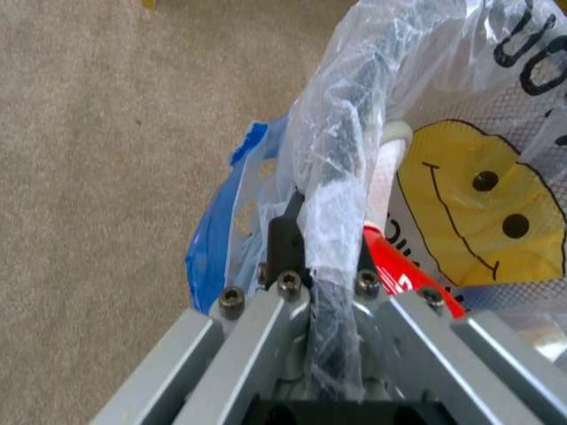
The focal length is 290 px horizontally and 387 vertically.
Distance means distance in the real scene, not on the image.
how far away is the spot at pixel x=70, y=282 from the spot at pixel x=449, y=153
Roughly is fine. Write numbers in words. -> forty-four centimetres
Depth estimate for the spot at pixel x=424, y=252, please. Roughly is fine. Write numbers in words. -> twenty-four centimetres
Tell me which of the spot at pixel x=449, y=153 and the spot at pixel x=308, y=45 is more distant from the lens. -> the spot at pixel x=308, y=45
The spot at pixel x=161, y=180 or the spot at pixel x=70, y=282: which one is farther away from the camera? -> the spot at pixel x=161, y=180
Give the depth of the spot at pixel x=459, y=251 relative to the camera. Roughly is fine. Write numbers in words. -> twenty-two centimetres
How far away from the viewer does the spot at pixel x=548, y=111 sit? Roughly is fine. Write numbers in words. -> seventeen centimetres
What's the length of the vector from the spot at pixel x=459, y=251 to the spot at pixel x=161, y=180? Roughly is fine. Write numbers in words. -> forty-one centimetres
